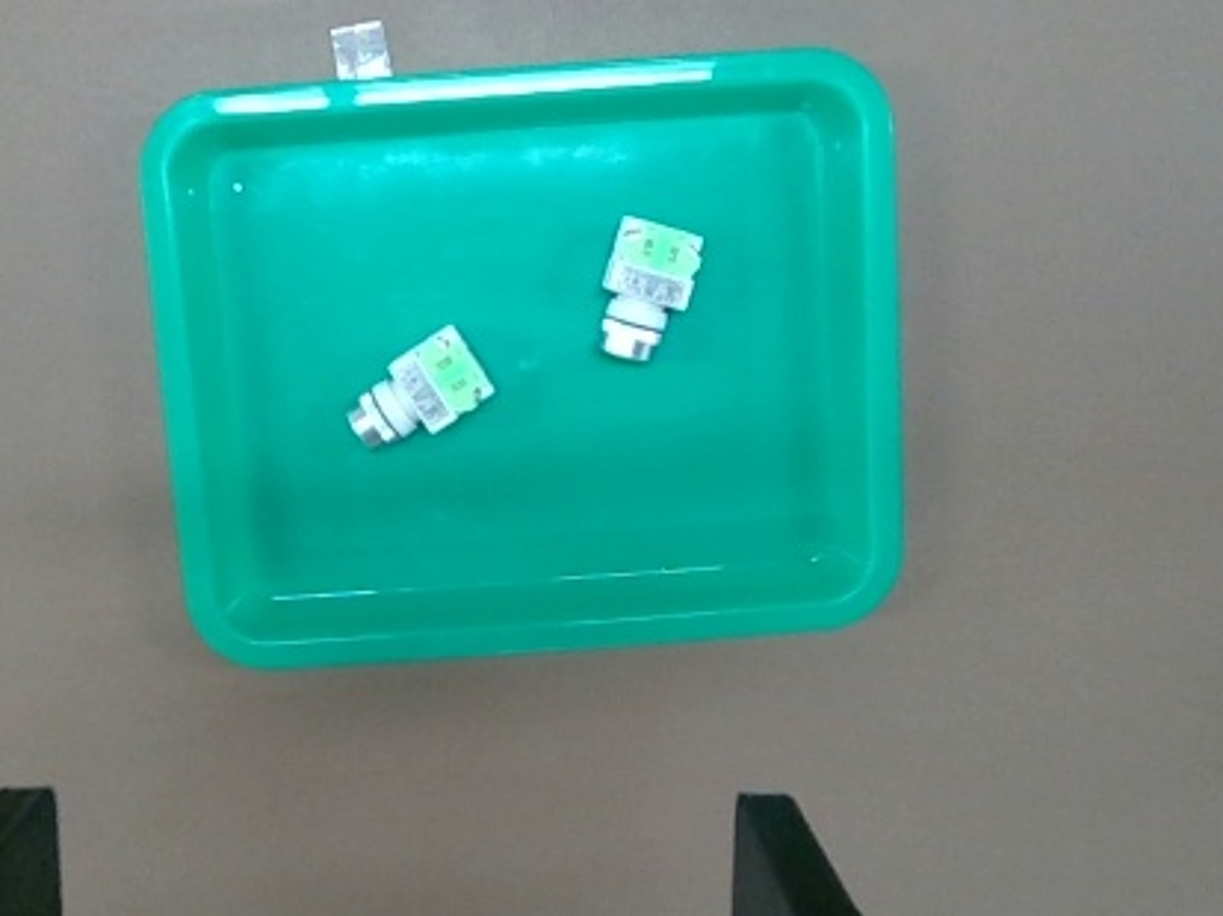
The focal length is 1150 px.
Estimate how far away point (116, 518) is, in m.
0.555
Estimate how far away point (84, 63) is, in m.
0.524
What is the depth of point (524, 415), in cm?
54.7
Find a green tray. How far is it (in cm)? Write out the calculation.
Position in the image: (524, 613)
Opposite edges: (160, 385), (899, 334)
Size in the image = √((899 − 160)² + (385 − 334)²) = 741 px
Actual size ≈ 33.4 cm
Depth = focal length × actual size ÷ size in the image = 1150 × 33.4 ÷ 741 = 51.8 cm
